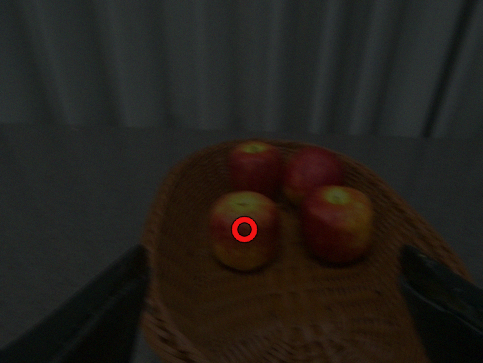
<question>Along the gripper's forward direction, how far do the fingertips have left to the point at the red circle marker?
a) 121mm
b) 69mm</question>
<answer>a)</answer>
